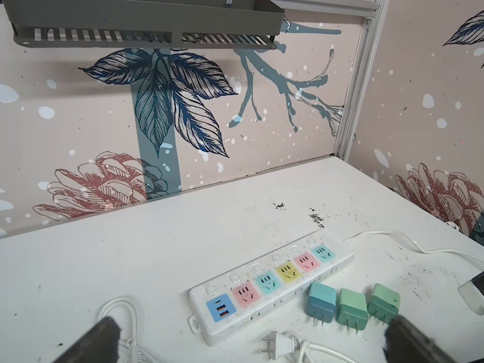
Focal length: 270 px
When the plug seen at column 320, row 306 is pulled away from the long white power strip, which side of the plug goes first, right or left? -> right
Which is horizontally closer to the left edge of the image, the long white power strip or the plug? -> the long white power strip
